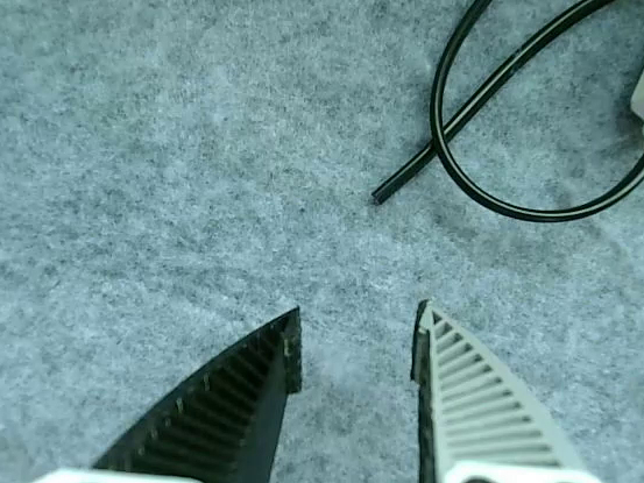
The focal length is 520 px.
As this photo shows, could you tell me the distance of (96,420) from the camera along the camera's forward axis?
141 millimetres

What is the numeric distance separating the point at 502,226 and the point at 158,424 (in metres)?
0.109

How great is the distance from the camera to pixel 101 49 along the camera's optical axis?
0.473 ft

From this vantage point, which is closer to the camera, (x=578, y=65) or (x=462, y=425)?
(x=462, y=425)

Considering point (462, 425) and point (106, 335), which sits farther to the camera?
point (106, 335)

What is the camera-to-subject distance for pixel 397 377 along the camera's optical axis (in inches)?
5.85

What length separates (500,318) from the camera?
5.97 inches

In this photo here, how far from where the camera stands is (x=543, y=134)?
0.508ft

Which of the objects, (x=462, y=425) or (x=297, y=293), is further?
(x=297, y=293)

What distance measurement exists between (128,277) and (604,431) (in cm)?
14.4

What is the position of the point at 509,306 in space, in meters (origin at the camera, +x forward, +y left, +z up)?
(0.152, -0.054, -0.019)

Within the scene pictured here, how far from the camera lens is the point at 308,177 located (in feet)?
0.485

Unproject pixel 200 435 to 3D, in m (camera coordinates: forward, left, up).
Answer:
(0.086, 0.020, -0.032)

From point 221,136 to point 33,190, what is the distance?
0.051 meters

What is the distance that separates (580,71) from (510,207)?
0.054 metres

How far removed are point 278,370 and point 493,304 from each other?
0.238ft

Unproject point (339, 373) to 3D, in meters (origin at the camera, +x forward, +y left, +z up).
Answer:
(0.147, -0.005, -0.037)

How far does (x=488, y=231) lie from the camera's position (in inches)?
5.99

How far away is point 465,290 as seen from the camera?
0.151 meters

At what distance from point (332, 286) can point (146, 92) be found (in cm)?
7.3

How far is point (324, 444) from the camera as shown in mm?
146
